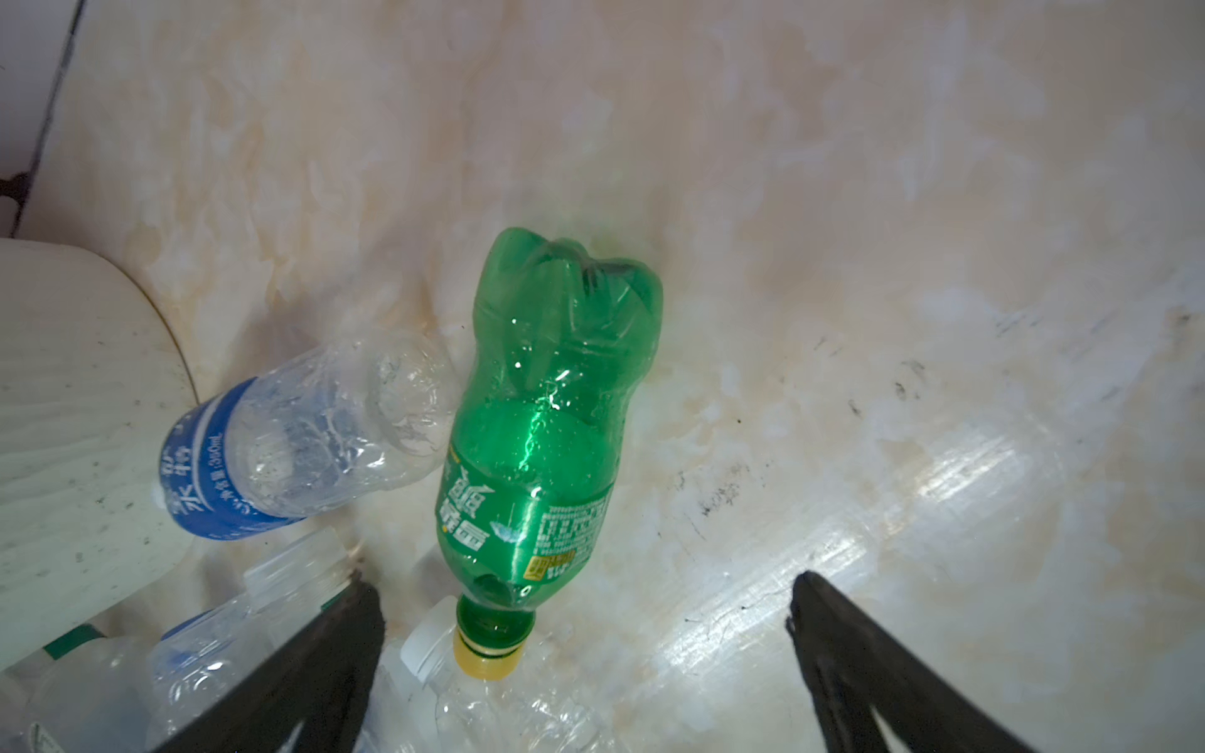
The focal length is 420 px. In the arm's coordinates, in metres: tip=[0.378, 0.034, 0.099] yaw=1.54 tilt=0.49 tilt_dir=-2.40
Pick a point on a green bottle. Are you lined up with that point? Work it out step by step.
Green bottle: at (548, 430)
Going straight down, the gripper lands at: (653, 460)
Error right in the picture ~ -0.024 m
Error up in the picture ~ 0.023 m
Picture right, in the arm's axes = (cos(yaw), sin(yaw)) = (cos(1.54), sin(1.54)) = (0.031, 1.000)
Picture up, in the arm's axes = (-sin(yaw), cos(yaw)) = (-1.000, 0.031)
Move = error right * picture right + error up * picture up = -0.024 * (0.031, 1.000) + 0.023 * (-1.000, 0.031) = (-0.024, -0.023) m
New position = tip + move = (0.378, 0.034) + (-0.024, -0.023) = (0.354, 0.011) m
Distance to move = sqrt((-0.024)**2 + (-0.023)**2) = 0.033 m
Lined up (within 0.02 m)? 0.033 >= 0.02, so no
